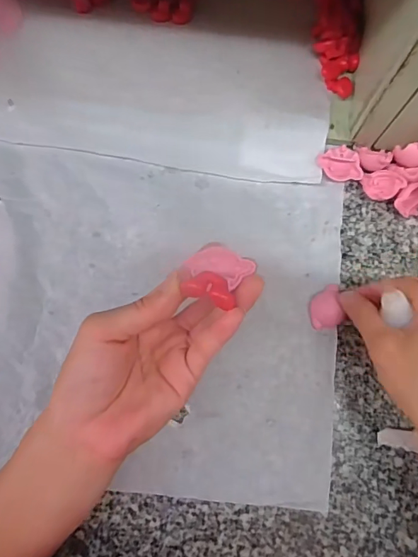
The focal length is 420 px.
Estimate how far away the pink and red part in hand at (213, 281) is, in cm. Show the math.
Edge pixels: (184, 261), (237, 287)
True size ≈ 3.4 cm
Size in pixels = √((237 − 184)² + (287 − 261)²) = 59 px
Distance from the camera = focal length × true size ÷ size in pixels = 420 × 3.4 ÷ 59 = 24.2 cm
